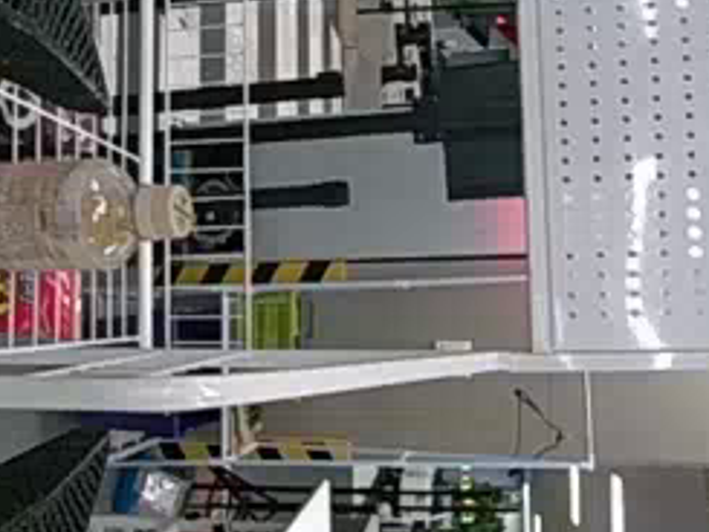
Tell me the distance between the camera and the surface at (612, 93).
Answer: ~519 mm.
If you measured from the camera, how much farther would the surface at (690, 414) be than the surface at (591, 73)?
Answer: ~1506 mm.
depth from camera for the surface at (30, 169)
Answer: ~342 mm.
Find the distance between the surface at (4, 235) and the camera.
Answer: ~334 mm.
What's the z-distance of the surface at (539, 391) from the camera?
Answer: ~2063 mm.
